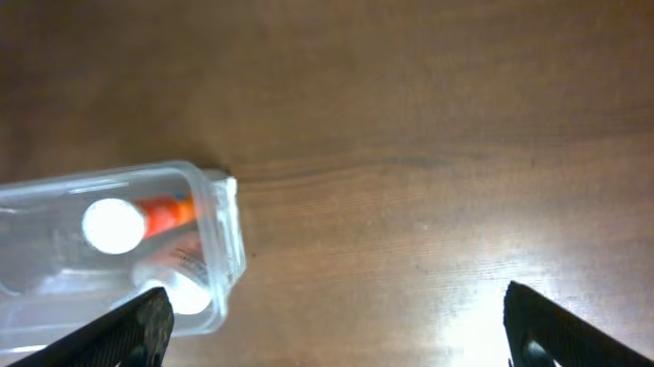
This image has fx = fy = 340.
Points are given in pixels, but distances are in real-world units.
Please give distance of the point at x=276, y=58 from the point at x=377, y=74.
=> 0.100 metres.
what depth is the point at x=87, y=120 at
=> 0.349 metres.
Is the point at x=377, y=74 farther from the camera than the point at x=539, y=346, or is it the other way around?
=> The point at x=377, y=74.
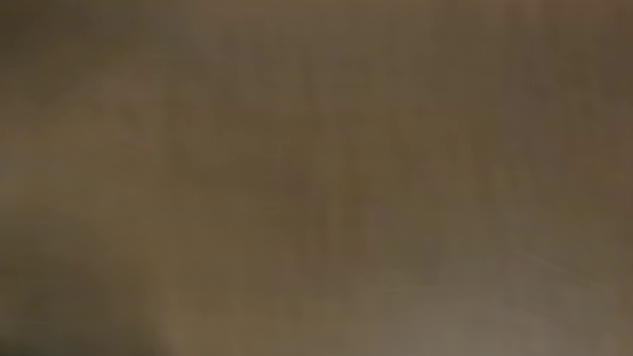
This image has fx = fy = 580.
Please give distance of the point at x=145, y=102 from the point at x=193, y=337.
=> 0.149 metres.
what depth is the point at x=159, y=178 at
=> 0.351 metres.
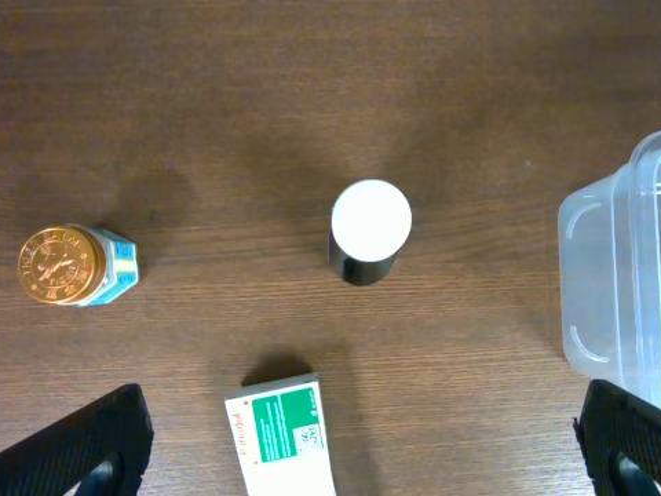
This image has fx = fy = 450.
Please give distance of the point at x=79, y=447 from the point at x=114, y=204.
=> 0.234 metres.
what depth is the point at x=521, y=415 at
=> 0.263 metres.
